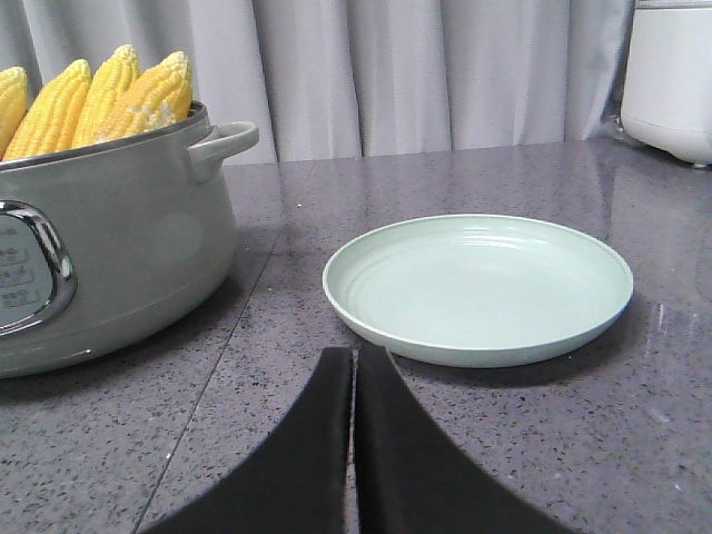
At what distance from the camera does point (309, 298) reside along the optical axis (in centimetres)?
40.8

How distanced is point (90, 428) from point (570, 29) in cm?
70.5

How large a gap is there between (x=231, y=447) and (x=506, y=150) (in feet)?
1.96

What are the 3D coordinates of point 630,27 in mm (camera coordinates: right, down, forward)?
(343, -279, 695)

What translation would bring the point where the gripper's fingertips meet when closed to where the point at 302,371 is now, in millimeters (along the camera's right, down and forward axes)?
(-31, 41, 205)

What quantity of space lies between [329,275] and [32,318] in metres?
0.18

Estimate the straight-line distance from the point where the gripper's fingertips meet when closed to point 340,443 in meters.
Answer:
0.04

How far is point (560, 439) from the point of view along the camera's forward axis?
10.21 inches

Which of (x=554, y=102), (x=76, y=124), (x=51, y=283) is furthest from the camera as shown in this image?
(x=554, y=102)

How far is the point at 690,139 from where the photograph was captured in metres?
0.59

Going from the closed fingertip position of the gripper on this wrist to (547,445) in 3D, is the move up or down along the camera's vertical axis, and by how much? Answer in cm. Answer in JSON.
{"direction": "down", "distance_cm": 6.0}

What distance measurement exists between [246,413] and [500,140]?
604 mm

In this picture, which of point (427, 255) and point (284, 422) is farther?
point (427, 255)

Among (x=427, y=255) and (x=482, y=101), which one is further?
(x=482, y=101)

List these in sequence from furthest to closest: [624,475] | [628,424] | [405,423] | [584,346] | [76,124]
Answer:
[76,124], [584,346], [628,424], [624,475], [405,423]

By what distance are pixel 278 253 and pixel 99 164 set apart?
0.692ft

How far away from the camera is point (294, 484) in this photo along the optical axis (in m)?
0.07

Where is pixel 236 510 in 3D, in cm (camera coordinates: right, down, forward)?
(-1.3, 2.9, 6.2)

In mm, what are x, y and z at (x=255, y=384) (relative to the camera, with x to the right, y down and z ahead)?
(-57, 77, 319)

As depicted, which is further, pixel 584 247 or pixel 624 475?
pixel 584 247

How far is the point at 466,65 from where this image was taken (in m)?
0.75

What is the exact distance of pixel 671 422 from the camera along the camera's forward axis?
0.867ft

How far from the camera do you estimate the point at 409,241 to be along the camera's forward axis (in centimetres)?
44.6

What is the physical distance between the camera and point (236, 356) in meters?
0.35

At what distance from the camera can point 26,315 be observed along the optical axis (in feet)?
0.96

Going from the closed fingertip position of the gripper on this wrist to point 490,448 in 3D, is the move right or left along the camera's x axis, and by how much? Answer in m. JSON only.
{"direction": "right", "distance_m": 0.062}

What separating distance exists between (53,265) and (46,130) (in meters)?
0.17
